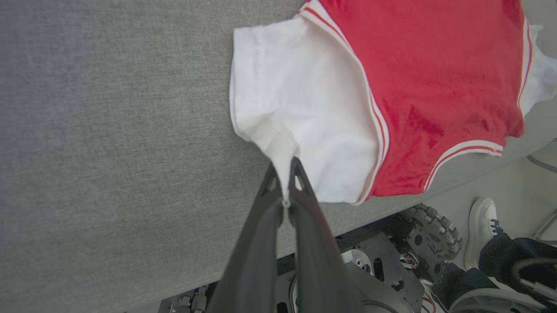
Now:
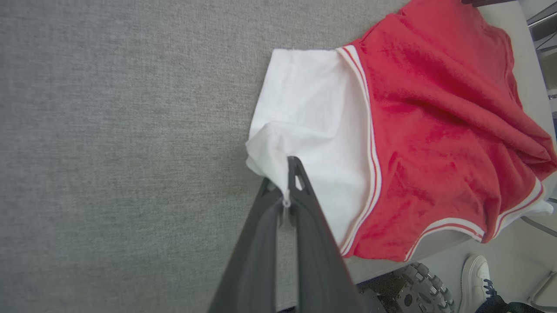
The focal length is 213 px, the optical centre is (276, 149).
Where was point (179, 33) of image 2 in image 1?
out of view
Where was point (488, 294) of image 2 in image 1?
[495, 232]
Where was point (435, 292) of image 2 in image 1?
[443, 231]
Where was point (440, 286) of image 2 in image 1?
[448, 226]
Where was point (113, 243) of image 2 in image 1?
[138, 201]
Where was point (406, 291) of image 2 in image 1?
[416, 232]
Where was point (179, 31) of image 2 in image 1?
out of view
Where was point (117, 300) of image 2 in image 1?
[152, 253]
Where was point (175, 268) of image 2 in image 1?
[200, 219]
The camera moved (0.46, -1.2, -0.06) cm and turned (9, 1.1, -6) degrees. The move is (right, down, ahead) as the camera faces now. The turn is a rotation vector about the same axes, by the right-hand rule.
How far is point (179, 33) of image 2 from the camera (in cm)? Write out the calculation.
Same point in image 1: out of view, so can't triangulate
Estimated depth: about 12.5 cm
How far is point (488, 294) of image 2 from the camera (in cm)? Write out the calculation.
Same point in image 1: (495, 232)
Lens distortion: too large to triangulate
Estimated depth: about 66.3 cm
